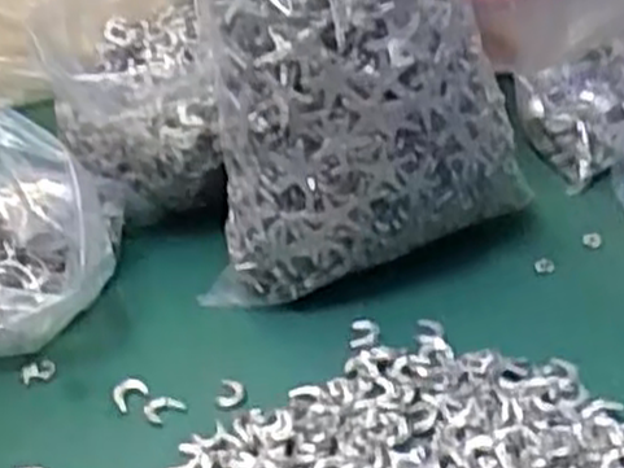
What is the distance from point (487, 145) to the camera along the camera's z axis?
1.685 feet

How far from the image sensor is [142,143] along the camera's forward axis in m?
0.552

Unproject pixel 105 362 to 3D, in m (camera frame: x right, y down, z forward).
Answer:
(-0.107, 0.066, 0.517)

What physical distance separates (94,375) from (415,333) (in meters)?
0.165

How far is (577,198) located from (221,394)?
251 millimetres

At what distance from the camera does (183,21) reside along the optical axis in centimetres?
60.5

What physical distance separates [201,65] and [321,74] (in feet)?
0.375

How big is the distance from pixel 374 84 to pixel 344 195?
0.058 m

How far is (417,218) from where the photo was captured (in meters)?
0.519

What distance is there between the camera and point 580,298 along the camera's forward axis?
0.524 metres

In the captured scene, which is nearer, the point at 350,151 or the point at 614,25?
the point at 350,151

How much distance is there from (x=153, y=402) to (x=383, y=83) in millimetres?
186

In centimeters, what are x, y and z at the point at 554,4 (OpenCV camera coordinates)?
(15.9, -15.0, 67.5)

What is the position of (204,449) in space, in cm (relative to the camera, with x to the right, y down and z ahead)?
(-4.8, 9.7, 45.0)

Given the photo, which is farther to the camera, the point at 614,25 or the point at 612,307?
the point at 614,25

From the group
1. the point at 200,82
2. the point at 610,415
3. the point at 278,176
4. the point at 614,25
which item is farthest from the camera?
the point at 614,25

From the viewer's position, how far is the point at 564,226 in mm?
573

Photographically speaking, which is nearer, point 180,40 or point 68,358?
point 68,358

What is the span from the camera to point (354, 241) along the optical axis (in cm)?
51.3

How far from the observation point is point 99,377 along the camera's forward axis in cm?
50.9

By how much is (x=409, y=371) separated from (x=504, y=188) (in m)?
0.119

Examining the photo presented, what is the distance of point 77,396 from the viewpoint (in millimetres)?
495

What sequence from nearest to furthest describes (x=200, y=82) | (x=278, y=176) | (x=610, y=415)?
1. (x=610, y=415)
2. (x=278, y=176)
3. (x=200, y=82)
